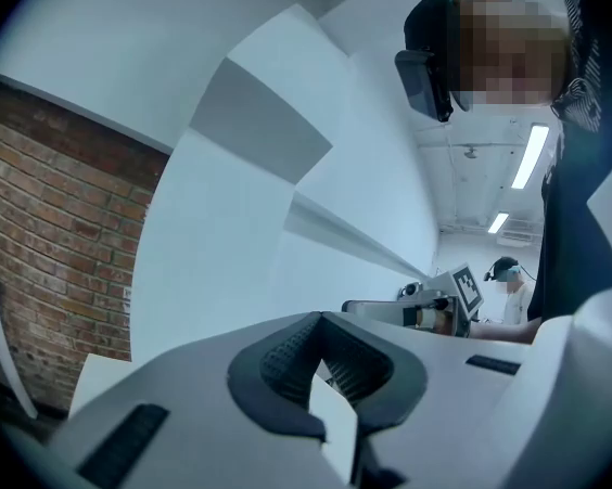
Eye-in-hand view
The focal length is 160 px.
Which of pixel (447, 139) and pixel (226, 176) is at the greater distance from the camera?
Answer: pixel (447, 139)
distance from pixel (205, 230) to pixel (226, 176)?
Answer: ~169 millimeters
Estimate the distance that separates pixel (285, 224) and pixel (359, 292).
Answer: ~948 millimeters
